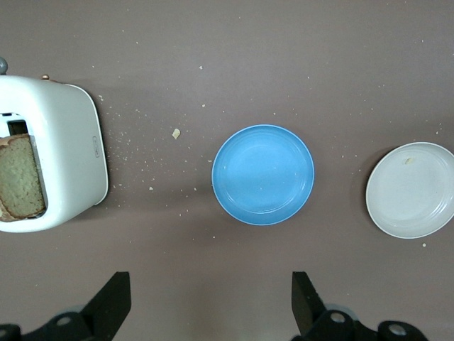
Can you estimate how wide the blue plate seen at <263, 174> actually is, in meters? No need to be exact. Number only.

0.20

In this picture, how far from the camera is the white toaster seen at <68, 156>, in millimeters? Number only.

409

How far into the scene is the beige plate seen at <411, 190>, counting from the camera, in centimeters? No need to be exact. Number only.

54

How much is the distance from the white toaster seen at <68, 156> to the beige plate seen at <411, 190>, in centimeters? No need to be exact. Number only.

62

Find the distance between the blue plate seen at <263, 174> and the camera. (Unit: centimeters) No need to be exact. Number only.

55

